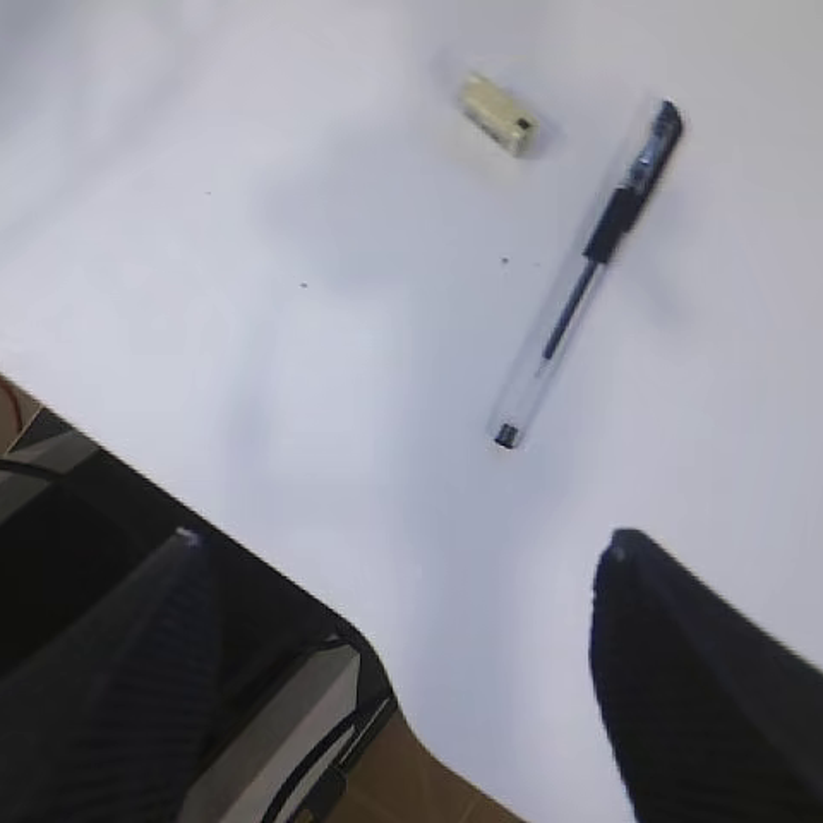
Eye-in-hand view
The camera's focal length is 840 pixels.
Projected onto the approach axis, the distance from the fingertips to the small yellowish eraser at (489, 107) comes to 23.7 centimetres.
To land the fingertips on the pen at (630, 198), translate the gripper 9.6 centimetres right, 0.0 centimetres up and 23.0 centimetres forward.
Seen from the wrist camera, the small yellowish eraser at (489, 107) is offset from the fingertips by 4.0 centimetres right.
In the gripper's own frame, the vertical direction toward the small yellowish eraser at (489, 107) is up.
